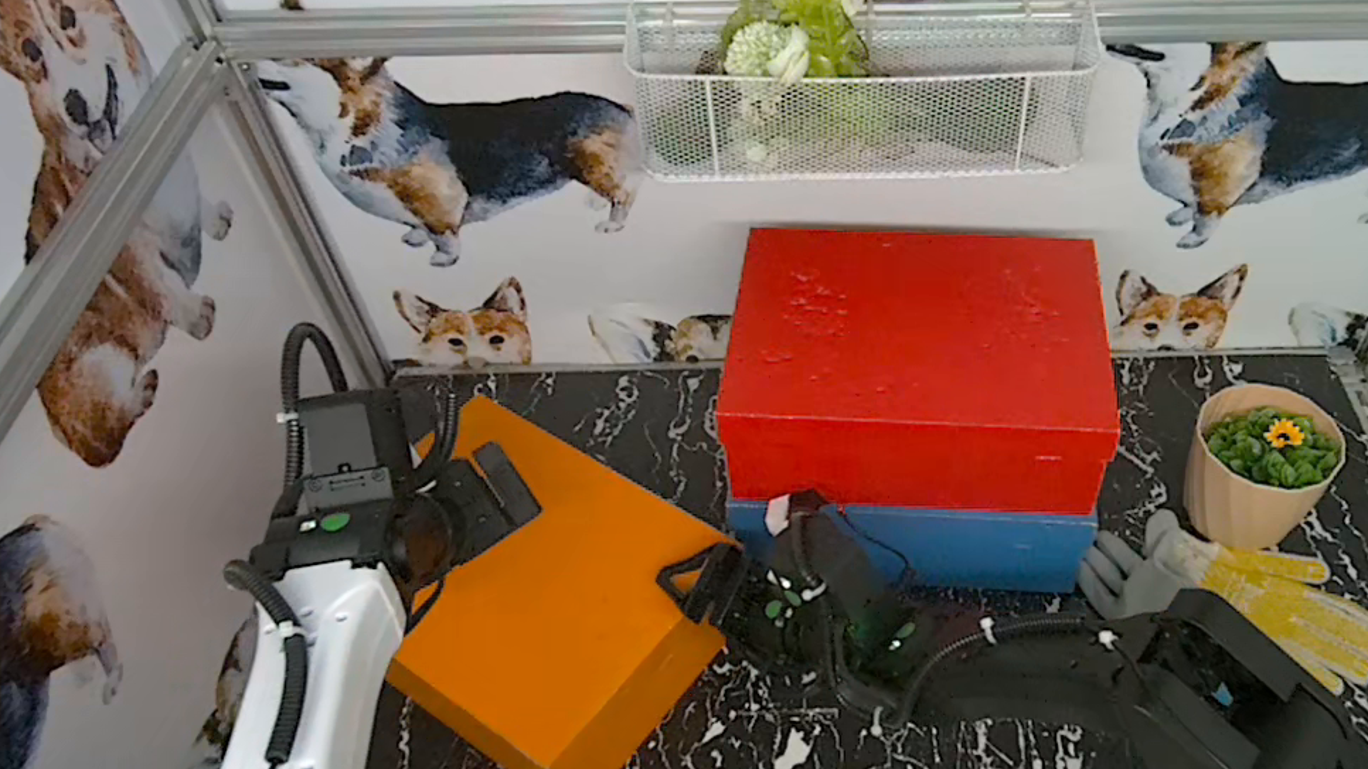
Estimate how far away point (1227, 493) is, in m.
0.994
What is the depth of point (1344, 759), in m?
0.575
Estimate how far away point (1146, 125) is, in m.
1.066
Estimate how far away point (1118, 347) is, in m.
1.266
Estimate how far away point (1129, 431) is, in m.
1.175
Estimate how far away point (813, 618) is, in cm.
74.7
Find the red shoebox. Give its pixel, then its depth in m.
(983, 363), 0.932 m
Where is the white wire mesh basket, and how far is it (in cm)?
(962, 81), 85.7 cm
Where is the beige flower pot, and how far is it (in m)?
(1265, 459), 0.993 m
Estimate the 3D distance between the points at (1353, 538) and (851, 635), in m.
0.615
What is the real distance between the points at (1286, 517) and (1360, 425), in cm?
25.4
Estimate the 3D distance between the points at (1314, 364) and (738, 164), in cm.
74.2
